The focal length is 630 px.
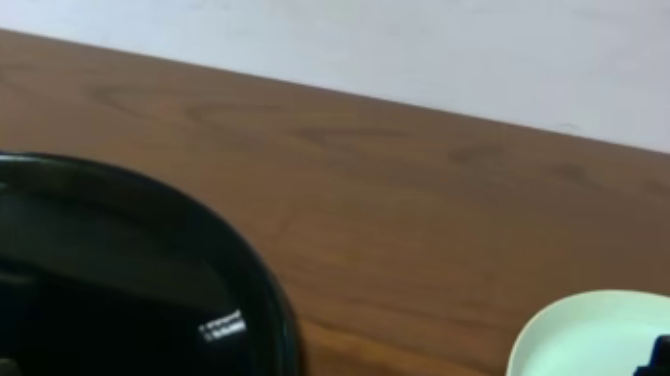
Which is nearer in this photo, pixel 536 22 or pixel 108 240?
pixel 108 240

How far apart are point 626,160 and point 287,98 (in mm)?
325

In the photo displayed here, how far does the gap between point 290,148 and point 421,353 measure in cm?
23.4

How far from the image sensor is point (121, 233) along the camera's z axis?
38.6 cm

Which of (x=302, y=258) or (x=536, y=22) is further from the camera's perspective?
(x=536, y=22)

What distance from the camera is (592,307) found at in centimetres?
31.9

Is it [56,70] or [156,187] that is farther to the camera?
[56,70]

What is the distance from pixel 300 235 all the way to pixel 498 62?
0.952ft

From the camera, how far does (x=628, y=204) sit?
1.683 feet

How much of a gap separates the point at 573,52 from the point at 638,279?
9.42 inches

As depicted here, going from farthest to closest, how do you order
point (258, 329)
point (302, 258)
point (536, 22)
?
point (536, 22) > point (302, 258) > point (258, 329)

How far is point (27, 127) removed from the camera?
1.624 feet

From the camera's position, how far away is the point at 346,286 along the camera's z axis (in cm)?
38.0

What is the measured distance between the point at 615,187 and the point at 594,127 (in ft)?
0.296

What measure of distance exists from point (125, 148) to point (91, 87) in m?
0.127

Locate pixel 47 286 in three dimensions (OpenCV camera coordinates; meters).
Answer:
(-0.159, 0.055, 0.341)

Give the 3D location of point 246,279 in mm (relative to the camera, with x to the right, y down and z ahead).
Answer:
(-50, 51, 353)

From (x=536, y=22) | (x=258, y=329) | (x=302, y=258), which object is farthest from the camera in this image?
(x=536, y=22)

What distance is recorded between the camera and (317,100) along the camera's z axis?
61.0 cm

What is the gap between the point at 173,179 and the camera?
18.00 inches

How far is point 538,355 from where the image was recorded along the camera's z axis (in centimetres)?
30.2

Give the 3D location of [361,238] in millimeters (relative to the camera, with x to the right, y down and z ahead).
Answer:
(18, 34, 426)

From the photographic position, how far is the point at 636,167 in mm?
572
